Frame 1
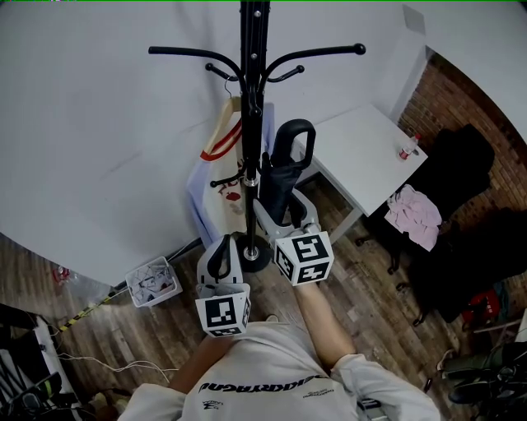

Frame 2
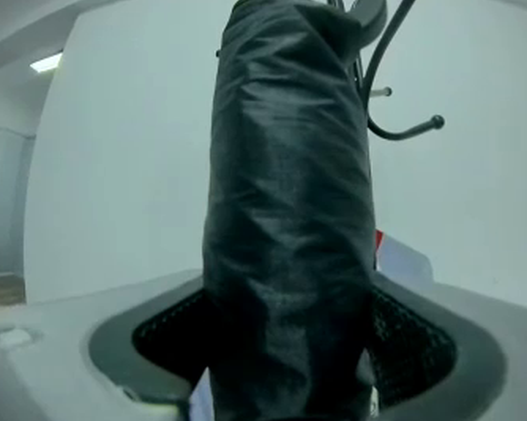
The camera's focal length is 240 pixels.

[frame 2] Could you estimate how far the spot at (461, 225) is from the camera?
54 cm
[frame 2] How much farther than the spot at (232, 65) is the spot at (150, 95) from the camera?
61 cm
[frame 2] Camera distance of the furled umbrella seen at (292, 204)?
8 cm
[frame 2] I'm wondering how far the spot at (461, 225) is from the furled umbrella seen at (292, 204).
71 cm
